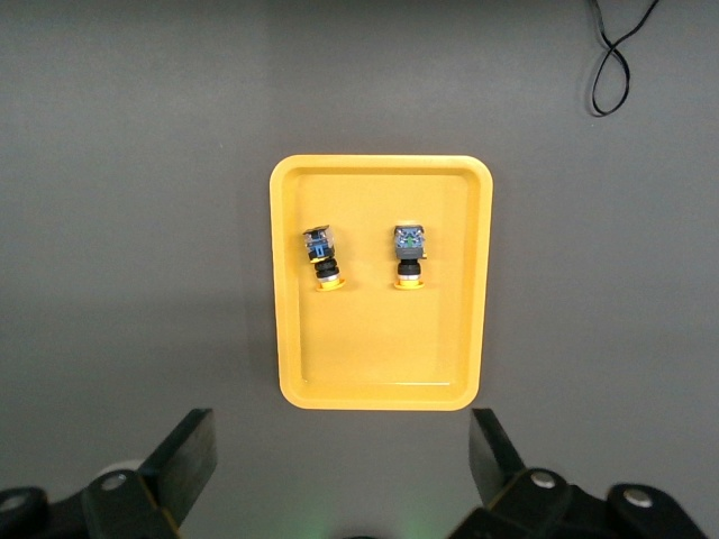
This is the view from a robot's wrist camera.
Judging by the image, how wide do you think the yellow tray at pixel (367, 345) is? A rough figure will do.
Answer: 26 cm.
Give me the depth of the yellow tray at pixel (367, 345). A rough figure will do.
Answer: 59 cm.
